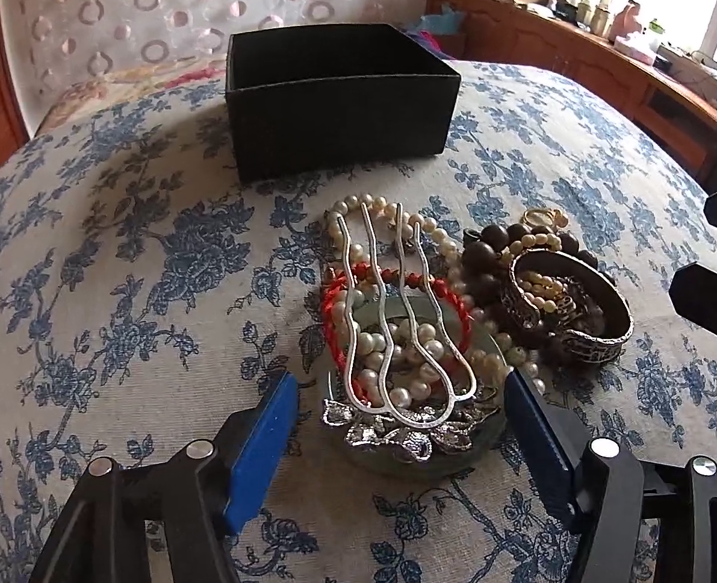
How far is the spot at pixel (462, 227) from the spot at pixel (487, 462)? Give it in cm. Tell me briefly.
About 11.7 cm apart.
Calculate the distance from the spot at pixel (647, 527) to the spot at pixel (377, 421). Give it in cm. Tell me briefly.
It's about 12.3 cm.
Estimate depth: the spot at pixel (647, 527). Give it in cm. Tell me briefly.
It's roughly 9.1 cm from the lens.
At what distance from the camera does the spot at pixel (377, 421) appear? Give it in cm. Tell me briefly.
Its depth is about 10.9 cm.
